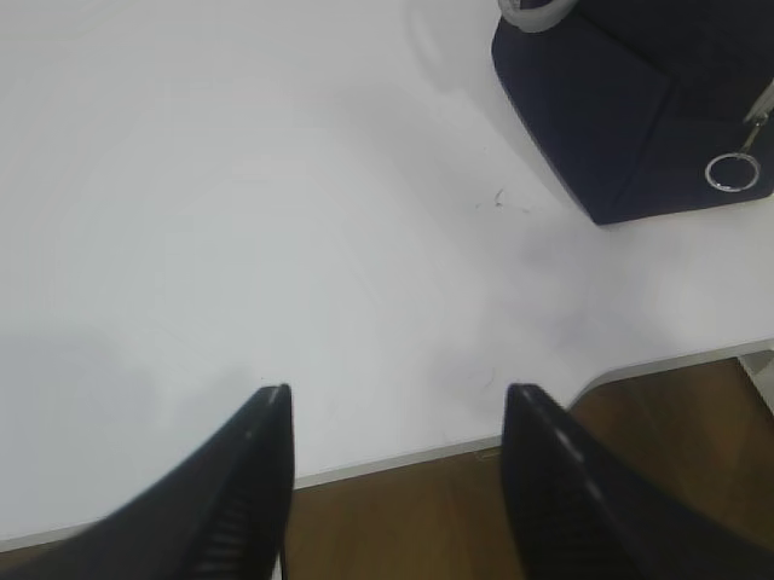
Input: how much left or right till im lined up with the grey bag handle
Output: right by 9.8 centimetres
